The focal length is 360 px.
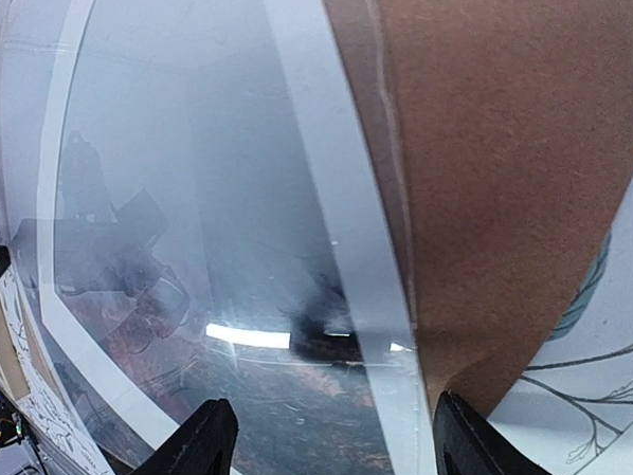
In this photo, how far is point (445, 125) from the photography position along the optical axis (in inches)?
3.05

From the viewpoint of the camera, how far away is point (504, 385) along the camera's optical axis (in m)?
0.085

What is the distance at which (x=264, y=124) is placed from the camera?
3.82 inches

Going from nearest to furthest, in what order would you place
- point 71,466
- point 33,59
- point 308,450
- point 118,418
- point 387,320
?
point 387,320
point 308,450
point 33,59
point 118,418
point 71,466

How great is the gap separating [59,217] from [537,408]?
22.5 centimetres

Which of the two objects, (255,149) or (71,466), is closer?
(255,149)

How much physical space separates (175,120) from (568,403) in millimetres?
151

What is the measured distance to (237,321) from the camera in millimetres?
118

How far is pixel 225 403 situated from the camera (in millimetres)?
97

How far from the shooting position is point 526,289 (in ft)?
0.256

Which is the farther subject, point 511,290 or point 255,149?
point 255,149

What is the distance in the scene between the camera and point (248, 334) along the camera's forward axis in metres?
0.118

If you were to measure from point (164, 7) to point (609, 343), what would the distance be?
174 mm

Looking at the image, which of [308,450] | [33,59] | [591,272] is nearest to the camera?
[591,272]

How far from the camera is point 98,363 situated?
0.592ft

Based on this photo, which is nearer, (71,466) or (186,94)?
(186,94)

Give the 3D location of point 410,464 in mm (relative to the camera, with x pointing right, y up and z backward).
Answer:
(32, -79, -105)

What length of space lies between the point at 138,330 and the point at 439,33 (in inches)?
6.38

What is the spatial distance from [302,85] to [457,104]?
40mm

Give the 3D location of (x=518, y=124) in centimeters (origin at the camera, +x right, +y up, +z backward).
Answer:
(4.6, 2.6, -7.0)

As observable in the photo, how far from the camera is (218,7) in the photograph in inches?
3.70

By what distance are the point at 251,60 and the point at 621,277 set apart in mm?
115

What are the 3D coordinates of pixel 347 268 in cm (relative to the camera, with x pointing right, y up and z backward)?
(0.8, -0.8, -9.7)
